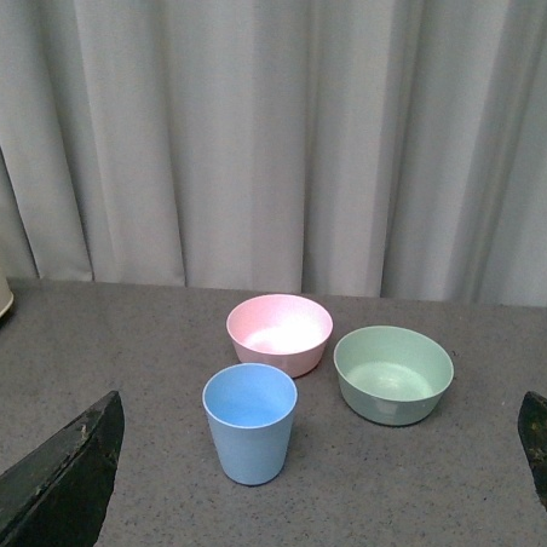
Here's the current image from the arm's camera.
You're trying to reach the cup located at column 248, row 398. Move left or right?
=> Left for the cup located at column 248, row 398.
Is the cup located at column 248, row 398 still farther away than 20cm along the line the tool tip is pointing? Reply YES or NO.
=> YES
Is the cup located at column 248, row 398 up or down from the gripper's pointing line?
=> The gripper should go down.
